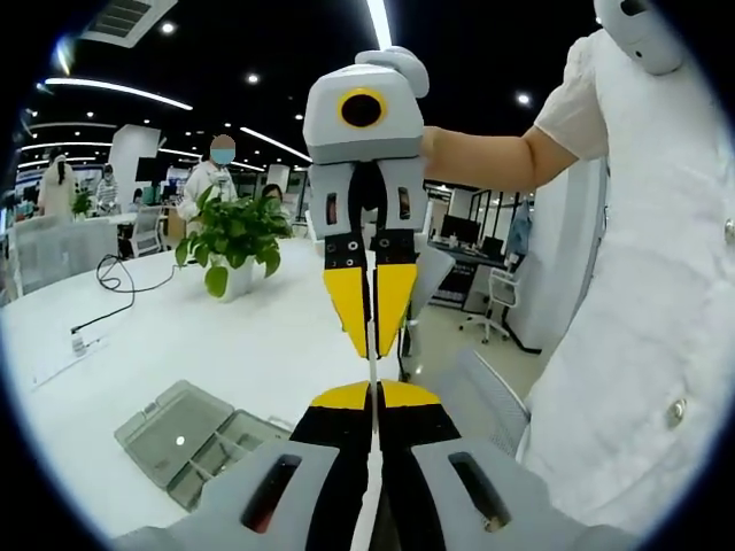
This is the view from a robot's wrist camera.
Based on this photo, what's the distance between the white tabletop near 230,344 and point 202,271, in centimetres? Number only.
52.8
Measure the straight-line distance from point 167,287 to point 269,169. Report lengths in centimetres. Number only.
543.4
What's the distance from my viewpoint to point 202,271, in centimetres? Number only.
77.0
In this image, which is closer: point 519,237 or the white tabletop near 230,344?
white tabletop near 230,344
In this picture, how far from the camera is point 330,260, in centimetres? Number only.
13.1
I need the actual distance from point 439,299 to point 237,426, not the on-screen one. Report lengths in centimetres. Number only.
297.5
what is distance of point 237,426 to the camera
Report lengths in centimetres. Number only.
22.5
